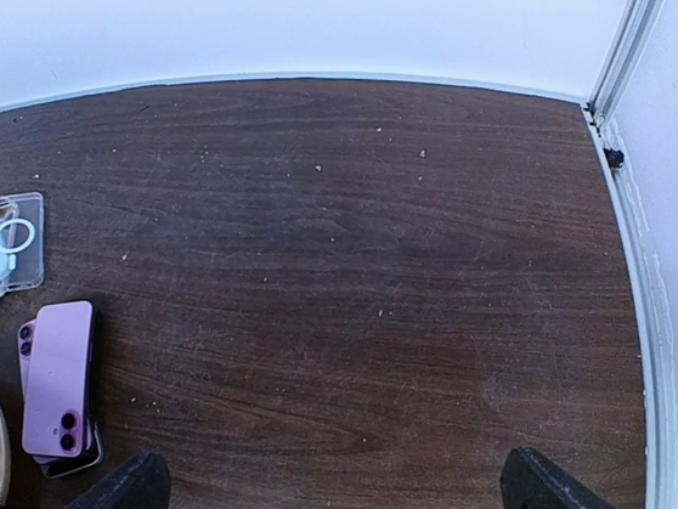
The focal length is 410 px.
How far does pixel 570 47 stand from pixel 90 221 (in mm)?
632

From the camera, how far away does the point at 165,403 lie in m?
0.31

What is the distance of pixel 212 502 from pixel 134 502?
24.2 cm

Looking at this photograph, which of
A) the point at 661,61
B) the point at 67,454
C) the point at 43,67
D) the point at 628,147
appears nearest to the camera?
the point at 67,454

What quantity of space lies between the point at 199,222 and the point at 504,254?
30.0cm

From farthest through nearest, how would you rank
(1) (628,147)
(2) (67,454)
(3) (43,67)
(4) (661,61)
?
1. (3) (43,67)
2. (1) (628,147)
3. (4) (661,61)
4. (2) (67,454)

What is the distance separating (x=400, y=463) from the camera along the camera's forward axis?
0.920ft

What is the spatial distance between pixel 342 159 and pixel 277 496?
0.33 meters

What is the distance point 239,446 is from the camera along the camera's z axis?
0.29m

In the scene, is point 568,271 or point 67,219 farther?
point 67,219

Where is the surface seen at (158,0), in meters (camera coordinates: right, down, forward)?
(-0.240, -0.344, 0.446)

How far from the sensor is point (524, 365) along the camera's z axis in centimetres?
31.0

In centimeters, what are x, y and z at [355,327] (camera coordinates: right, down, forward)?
(1.4, 6.0, 33.8)

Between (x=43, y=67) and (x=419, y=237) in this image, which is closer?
(x=419, y=237)

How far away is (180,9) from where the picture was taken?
18.04 inches

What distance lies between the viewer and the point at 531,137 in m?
0.43

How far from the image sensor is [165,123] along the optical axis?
19.37 inches

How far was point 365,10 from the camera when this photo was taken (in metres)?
0.45

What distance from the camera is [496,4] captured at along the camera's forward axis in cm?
40.6

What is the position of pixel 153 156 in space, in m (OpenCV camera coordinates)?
(-0.226, -0.121, 0.461)

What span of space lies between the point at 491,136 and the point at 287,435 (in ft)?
1.24

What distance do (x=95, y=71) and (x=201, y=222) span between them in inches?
15.86

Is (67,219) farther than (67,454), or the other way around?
(67,219)
